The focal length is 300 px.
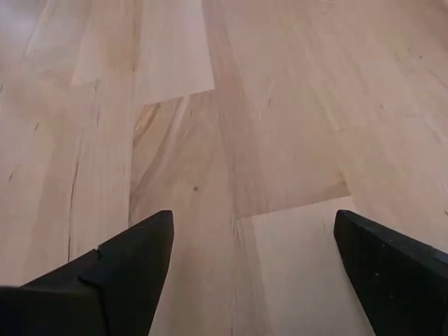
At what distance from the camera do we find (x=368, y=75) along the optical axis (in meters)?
0.15

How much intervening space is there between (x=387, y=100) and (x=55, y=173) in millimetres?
166

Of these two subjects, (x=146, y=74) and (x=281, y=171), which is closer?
(x=281, y=171)

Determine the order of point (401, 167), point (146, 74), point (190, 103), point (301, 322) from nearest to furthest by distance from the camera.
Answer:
point (301, 322) < point (401, 167) < point (190, 103) < point (146, 74)

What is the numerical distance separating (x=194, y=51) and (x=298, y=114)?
0.08m

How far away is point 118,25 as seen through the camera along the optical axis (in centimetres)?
22.4

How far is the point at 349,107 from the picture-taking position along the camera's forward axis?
141mm

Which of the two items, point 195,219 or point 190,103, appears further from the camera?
point 190,103

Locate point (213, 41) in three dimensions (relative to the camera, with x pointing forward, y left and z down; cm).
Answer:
(19.0, 0.7, -8.0)

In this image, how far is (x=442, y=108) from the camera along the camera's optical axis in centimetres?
13.1

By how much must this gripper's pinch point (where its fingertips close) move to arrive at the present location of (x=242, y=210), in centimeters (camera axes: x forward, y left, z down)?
(1.4, 0.5, -0.1)

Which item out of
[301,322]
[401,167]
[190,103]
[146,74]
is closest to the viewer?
[301,322]

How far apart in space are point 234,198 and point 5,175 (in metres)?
0.12

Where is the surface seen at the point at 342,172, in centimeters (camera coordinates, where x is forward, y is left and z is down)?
(12.4, -4.9, 0.2)

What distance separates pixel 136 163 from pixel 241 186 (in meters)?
0.05

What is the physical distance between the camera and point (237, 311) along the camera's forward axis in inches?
4.04

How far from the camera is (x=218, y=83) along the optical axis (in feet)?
0.55

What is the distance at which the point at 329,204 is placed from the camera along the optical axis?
11.7 centimetres

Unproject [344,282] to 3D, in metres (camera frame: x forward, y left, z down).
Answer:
(0.101, -0.041, 0.039)

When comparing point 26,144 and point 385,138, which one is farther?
point 26,144

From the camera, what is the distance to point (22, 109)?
0.19 meters

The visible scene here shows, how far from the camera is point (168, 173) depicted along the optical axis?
0.14 metres

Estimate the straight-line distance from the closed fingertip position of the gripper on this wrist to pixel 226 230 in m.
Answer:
0.02

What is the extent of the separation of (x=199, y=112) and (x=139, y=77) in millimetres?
53

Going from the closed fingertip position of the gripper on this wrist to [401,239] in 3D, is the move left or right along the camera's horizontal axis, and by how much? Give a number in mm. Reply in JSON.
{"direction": "right", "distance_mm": 35}

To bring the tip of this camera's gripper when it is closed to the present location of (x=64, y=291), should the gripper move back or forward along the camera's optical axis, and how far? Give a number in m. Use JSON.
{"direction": "back", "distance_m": 0.058}
